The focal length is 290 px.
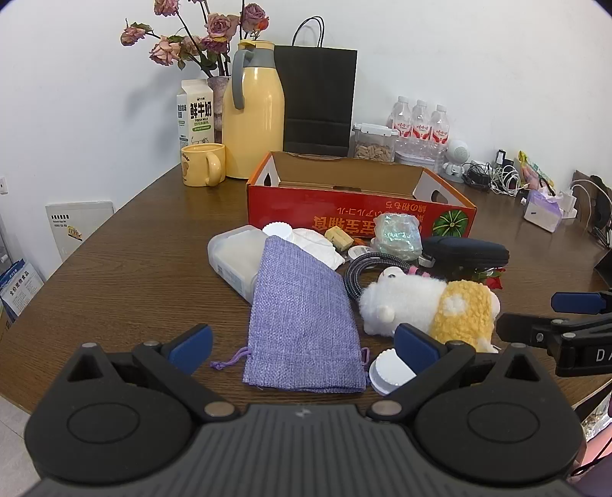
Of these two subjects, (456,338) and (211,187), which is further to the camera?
(211,187)

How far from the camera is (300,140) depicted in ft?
2.27

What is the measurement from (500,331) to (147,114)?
982 millimetres

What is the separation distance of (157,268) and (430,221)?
0.36 m

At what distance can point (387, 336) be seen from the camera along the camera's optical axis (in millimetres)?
242

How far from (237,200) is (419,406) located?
480 mm

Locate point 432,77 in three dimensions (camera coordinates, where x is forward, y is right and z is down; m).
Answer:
(0.674, 0.388, -0.538)

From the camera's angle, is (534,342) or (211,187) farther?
(211,187)

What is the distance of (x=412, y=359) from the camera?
0.375 feet

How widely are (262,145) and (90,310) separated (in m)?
0.46

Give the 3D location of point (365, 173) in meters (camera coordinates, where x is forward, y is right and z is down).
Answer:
(0.568, 0.127, -0.171)

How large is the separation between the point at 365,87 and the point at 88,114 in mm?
932

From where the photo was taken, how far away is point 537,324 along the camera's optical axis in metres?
0.12

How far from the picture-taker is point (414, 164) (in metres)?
0.70

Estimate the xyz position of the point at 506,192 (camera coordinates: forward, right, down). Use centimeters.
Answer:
(75.4, 66.7, -21.0)

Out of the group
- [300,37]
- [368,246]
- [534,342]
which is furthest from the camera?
[300,37]

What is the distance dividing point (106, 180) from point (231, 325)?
0.93 meters

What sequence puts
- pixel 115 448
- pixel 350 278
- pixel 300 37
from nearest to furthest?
1. pixel 115 448
2. pixel 350 278
3. pixel 300 37

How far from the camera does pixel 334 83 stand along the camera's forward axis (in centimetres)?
61.0

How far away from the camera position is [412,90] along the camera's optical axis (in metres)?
0.70

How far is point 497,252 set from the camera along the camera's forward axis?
24.8 cm

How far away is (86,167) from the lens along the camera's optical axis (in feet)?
2.60

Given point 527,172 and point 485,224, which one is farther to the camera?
point 527,172
